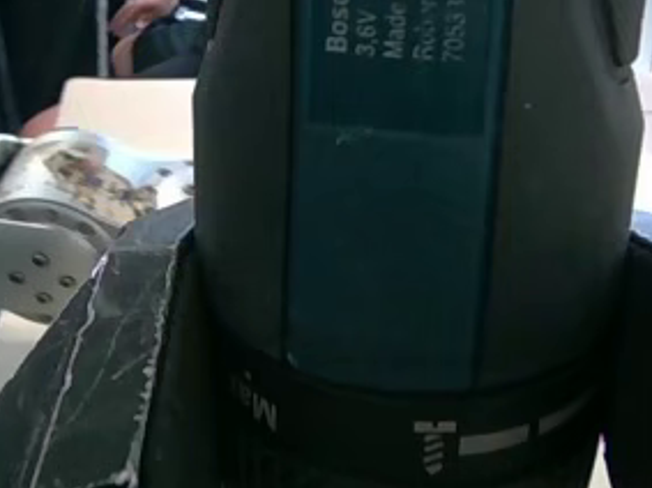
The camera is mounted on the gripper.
Which is at a greater distance from the camera, the spot at pixel (79, 93) or the spot at pixel (305, 249)?
spot at pixel (79, 93)
Work out how far the spot at pixel (302, 26) is from the camera's viewpoint. In m, please. Number only.
0.063
What depth does the camera see the spot at pixel (613, 219) at, in m? Number only.
0.073
how far away is the spot at pixel (275, 284) from the camera in this shot
In m, please. Number only.
0.073
Give me the depth of the spot at pixel (222, 192). In m, please. Number only.
0.073
